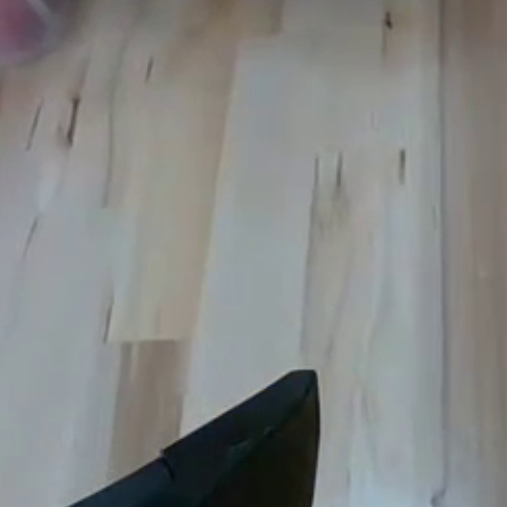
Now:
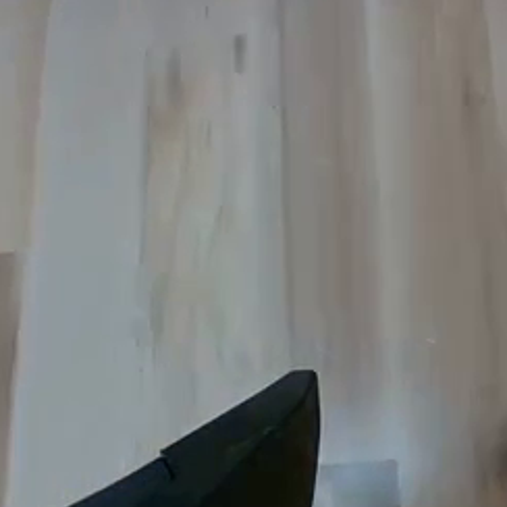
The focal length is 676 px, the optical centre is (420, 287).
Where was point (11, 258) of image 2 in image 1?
[178, 345]
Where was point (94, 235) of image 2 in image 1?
[258, 328]
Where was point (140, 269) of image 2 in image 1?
[300, 364]
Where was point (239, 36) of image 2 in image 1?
[403, 150]
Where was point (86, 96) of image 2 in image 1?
[257, 197]
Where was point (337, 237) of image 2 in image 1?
[493, 348]
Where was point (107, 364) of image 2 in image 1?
hidden
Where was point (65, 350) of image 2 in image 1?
hidden
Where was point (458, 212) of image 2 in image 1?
out of view
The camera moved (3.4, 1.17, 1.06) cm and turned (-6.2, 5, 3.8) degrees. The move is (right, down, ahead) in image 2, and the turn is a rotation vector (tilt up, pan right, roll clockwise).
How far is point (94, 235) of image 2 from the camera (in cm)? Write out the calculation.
In image 1: (258, 328)
Lens distortion: small
Corrected for the turn = (258, 328) rotated by (6.2, -5, -3.8) degrees = (195, 268)
Shift in x = 195 - 94 = 101 px
Pixels from centre = 195 - 420 = -225 px
Depth = (focal length · move right - pixels from centre · move ahead) / shift = (676 · 3.4 - (-225) · 1.06) / 101 = (2298.4 - (-238.5)) / 101 = 2536.9 / 101 = 25.1 cm
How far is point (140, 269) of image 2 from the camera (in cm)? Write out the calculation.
In image 1: (300, 364)
Lens distortion: small
Corrected for the turn = (300, 364) rotated by (6.2, -5, -3.8) degrees = (242, 301)
Shift in x = 242 - 140 = 102 px
Pixels from centre = 242 - 420 = -178 px
Depth = (focal length · move right - pixels from centre · move ahead) / shift = (676 · 3.4 - (-178) · 1.06) / 102 = (2298.4 - (-188.68)) / 102 = 2487.08 / 102 = 24.4 cm
